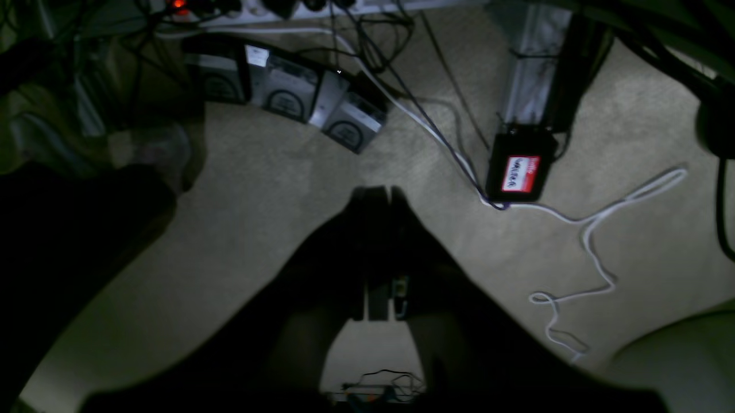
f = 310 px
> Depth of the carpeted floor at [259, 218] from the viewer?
81.5 centimetres.
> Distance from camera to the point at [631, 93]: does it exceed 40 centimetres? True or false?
True.
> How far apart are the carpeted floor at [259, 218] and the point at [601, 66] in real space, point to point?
78.4 centimetres.
